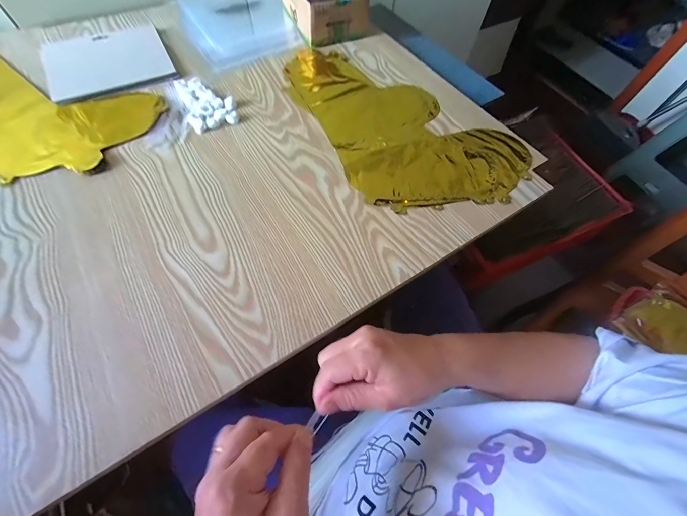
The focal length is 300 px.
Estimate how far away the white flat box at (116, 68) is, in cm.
52.8
